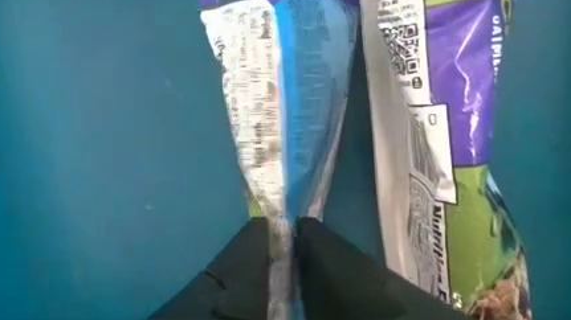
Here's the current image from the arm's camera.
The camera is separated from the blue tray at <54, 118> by 133 mm.
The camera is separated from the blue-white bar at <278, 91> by 104 mm.
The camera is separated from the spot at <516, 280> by 94 mm.
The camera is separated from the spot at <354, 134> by 118 mm.
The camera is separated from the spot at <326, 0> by 102 mm.
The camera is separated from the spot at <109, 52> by 123 mm.
